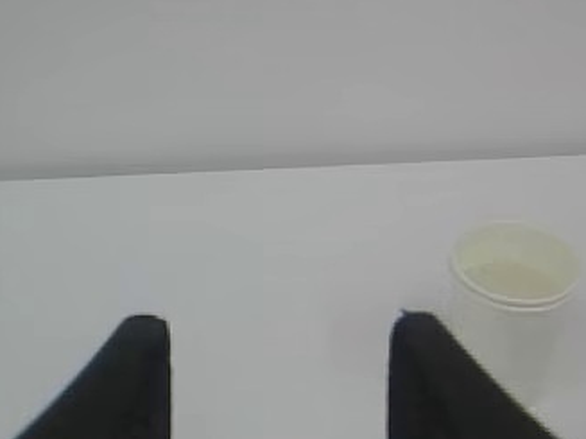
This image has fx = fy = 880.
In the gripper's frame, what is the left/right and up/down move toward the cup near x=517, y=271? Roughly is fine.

Right by 14 cm, then down by 18 cm.

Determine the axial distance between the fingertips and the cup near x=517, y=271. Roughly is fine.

About 36 cm.

